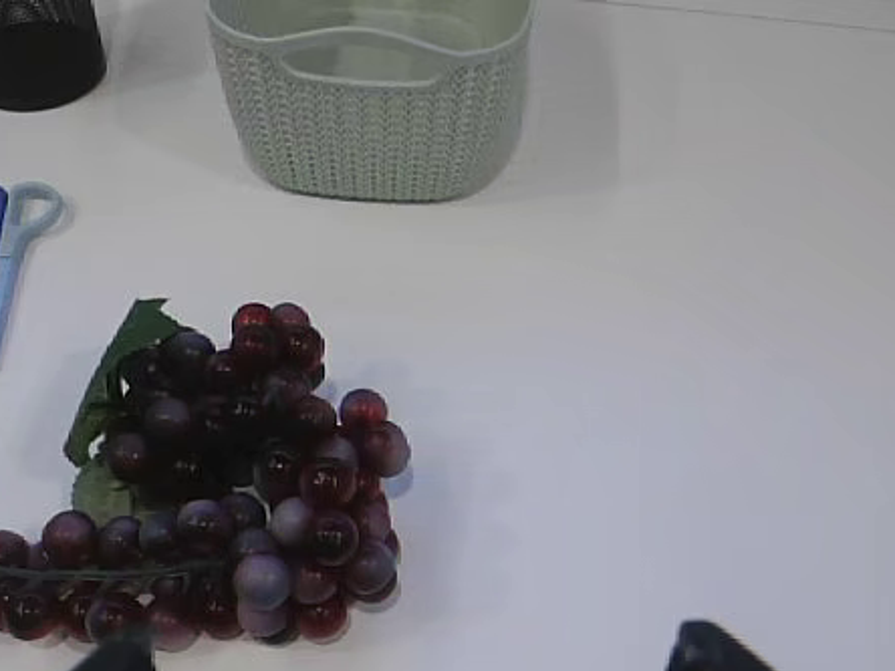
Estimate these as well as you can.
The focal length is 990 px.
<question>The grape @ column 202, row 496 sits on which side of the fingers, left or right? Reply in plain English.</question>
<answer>Going by the photo, left.</answer>
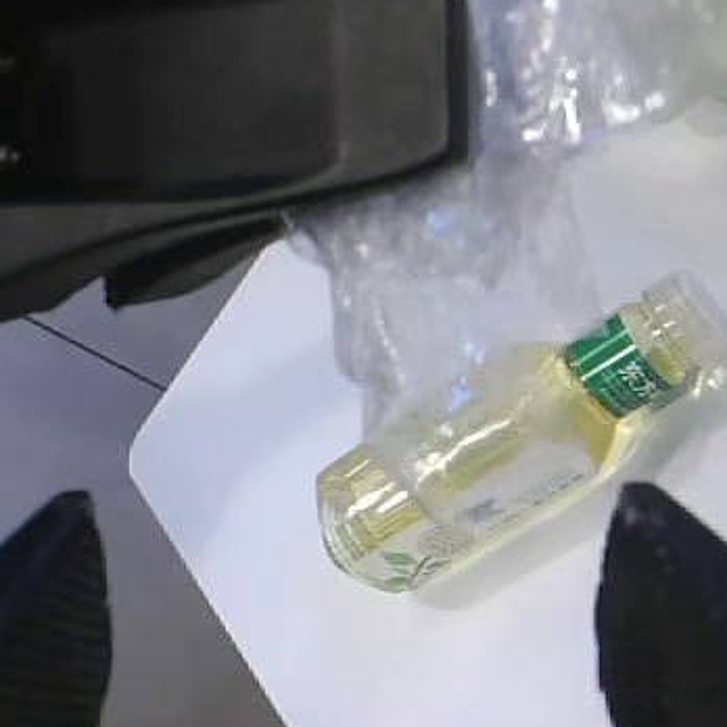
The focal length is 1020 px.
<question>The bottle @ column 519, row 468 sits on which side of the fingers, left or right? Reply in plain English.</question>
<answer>Going by the photo, right.</answer>
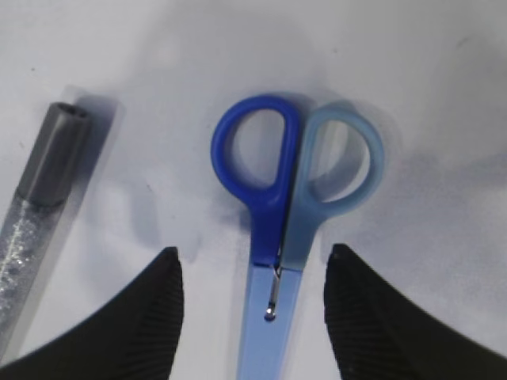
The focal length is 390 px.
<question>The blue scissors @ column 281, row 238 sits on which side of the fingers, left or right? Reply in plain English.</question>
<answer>Going by the photo, right.</answer>
